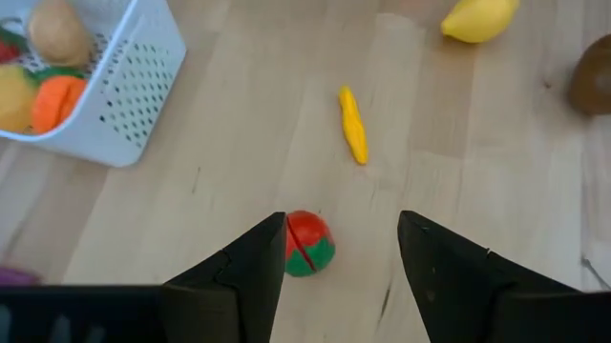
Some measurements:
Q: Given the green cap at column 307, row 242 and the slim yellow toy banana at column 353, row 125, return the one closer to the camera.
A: The green cap sits closer.
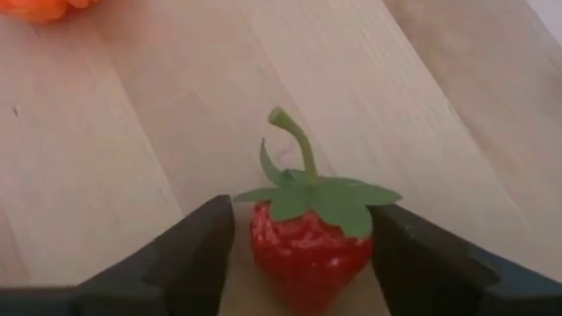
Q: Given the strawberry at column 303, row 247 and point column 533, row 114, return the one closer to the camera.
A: The strawberry at column 303, row 247 sits closer.
